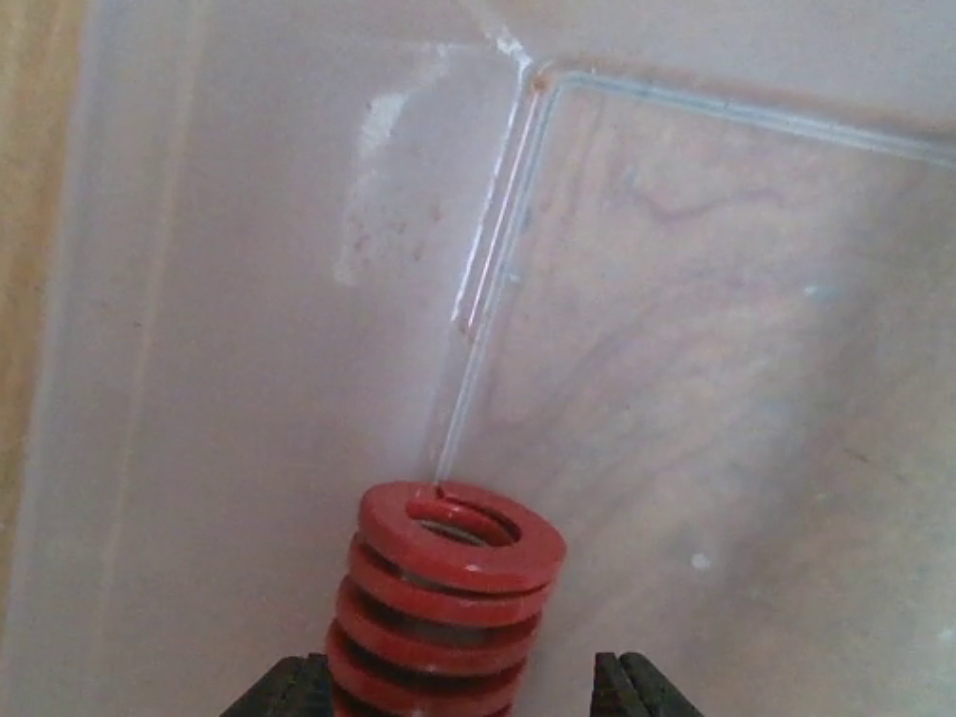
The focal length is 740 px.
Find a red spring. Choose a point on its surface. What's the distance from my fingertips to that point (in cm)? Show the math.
Where the fingertips would meet: pixel (458, 686), depth ≈ 9.5 cm
Red spring: pixel (454, 564), depth ≈ 9.4 cm
Ahead = object depth - fingertip depth = 9.4 - 9.5 = -0.1 cm
Right of the fingertips ≈ -0.1 cm
Down from the fingertips ≈ -1.6 cm
Straight-line distance = √(ahead² + right² + down²) = √((-0.1)² + (-0.1)² + (-1.6)²) = 1.6 cm
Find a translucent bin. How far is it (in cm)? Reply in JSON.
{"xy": [661, 255], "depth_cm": 10.7}
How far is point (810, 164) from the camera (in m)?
0.098
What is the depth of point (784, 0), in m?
0.097
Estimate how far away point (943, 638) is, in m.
0.100
